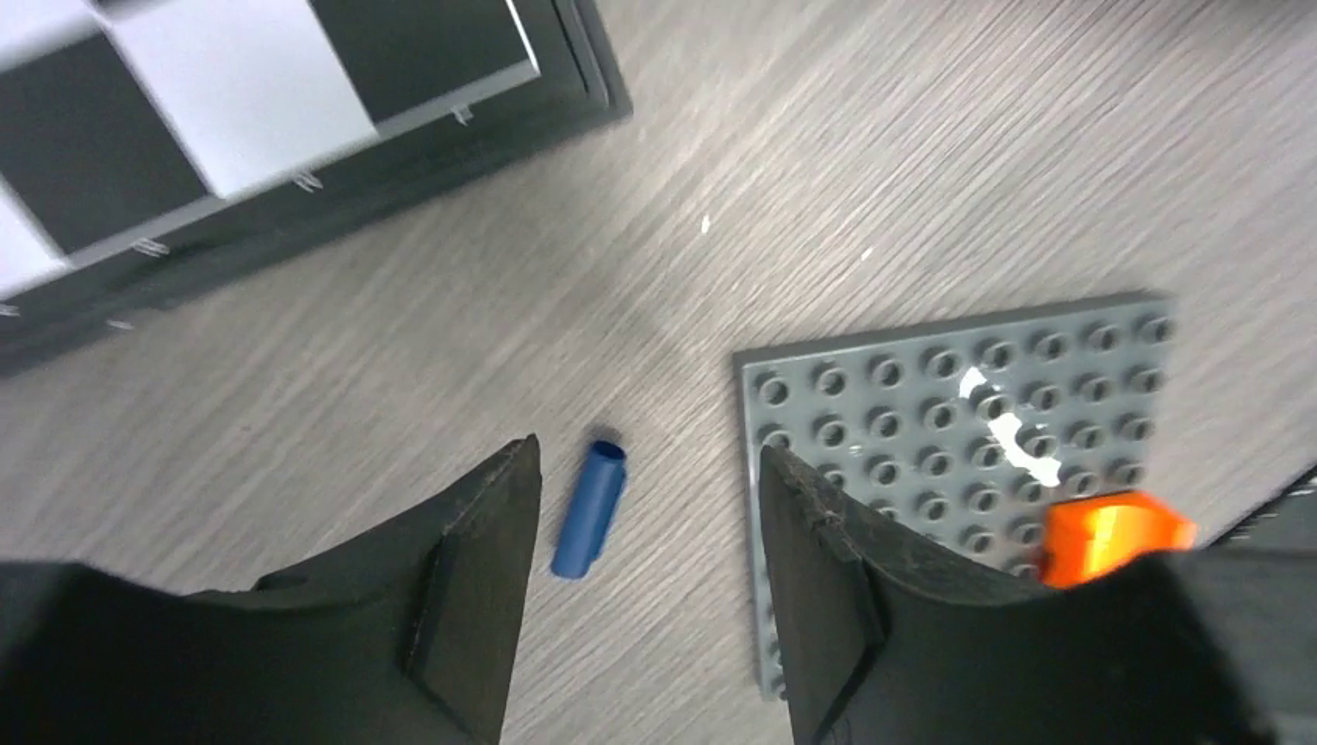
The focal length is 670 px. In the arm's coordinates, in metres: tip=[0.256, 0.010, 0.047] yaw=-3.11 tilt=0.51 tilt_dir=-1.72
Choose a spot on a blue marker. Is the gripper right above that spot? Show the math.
Blue marker: pixel (592, 508)
Going straight down, the gripper lands at: (633, 386)
Error right in the image ≈ -0.013 m
Error up in the image ≈ -0.034 m
Image right, in the arm's axes = (cos(yaw), sin(yaw)) = (cos(-3.11), sin(-3.11)) = (-1.000, -0.032)
Image up, in the arm's axes = (-sin(yaw), cos(yaw)) = (0.032, -1.000)
Move = error right × image right + error up × image up = -0.013 × (-1.000, -0.032) + (-0.034) × (0.032, -1.000) = (0.012, 0.034) m
Goal = tip + move = (0.256, 0.010) + (0.012, 0.034) = (0.268, 0.044) m
Distance to move = √(0.012² + 0.034²) = 0.036 m
Lined up (within 0.02 m)? 0.036 ≥ 0.02, so no
